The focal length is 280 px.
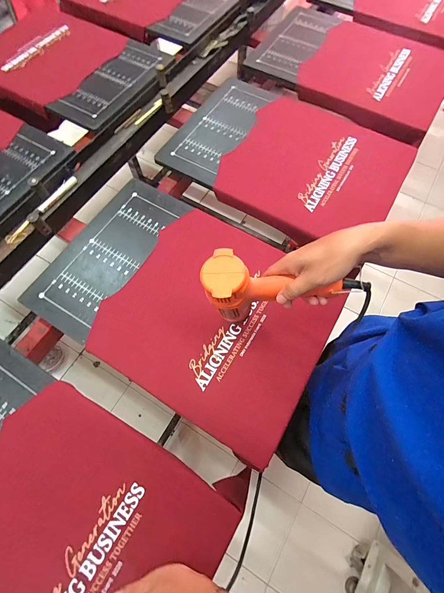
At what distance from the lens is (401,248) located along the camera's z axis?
0.33 metres

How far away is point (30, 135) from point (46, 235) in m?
0.37

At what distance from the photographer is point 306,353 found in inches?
21.64

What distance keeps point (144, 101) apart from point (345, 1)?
97.5 cm

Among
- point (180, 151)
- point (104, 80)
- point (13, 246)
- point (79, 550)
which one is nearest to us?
point (79, 550)

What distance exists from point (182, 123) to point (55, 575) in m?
1.06

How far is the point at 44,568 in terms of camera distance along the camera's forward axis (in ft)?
1.38

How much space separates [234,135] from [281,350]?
2.046ft

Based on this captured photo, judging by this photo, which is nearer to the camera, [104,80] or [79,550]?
[79,550]

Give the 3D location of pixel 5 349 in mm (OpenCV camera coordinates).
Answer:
(-430, 106, 552)

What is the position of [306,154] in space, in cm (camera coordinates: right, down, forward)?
(23.0, -38.4, 75.6)

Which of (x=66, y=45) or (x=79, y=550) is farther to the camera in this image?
(x=66, y=45)

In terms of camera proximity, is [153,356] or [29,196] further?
[29,196]

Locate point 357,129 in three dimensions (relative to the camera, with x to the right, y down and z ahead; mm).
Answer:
(393, -480, 804)

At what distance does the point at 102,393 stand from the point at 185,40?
4.839 ft

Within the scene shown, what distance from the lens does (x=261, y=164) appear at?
29.29 inches

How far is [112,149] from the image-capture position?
771mm

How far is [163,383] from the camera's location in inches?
20.66

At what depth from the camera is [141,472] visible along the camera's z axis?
474 millimetres

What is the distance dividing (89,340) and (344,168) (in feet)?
2.49

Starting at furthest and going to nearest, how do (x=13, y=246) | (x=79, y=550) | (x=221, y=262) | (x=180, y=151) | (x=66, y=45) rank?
1. (x=66, y=45)
2. (x=180, y=151)
3. (x=13, y=246)
4. (x=79, y=550)
5. (x=221, y=262)

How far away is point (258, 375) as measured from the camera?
54.1cm

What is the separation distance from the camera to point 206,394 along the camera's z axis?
517 millimetres
